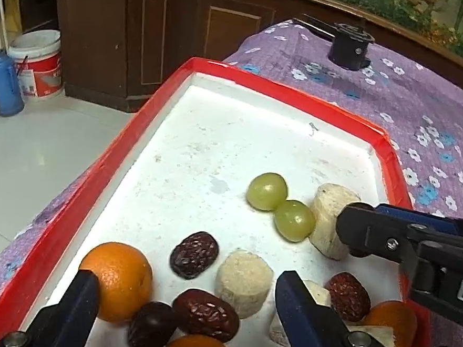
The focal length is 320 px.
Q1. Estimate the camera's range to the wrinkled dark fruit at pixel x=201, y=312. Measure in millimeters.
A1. 134 millimetres

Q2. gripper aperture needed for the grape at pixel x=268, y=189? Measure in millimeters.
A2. 26 millimetres

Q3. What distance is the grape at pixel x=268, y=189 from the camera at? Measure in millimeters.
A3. 193 millimetres

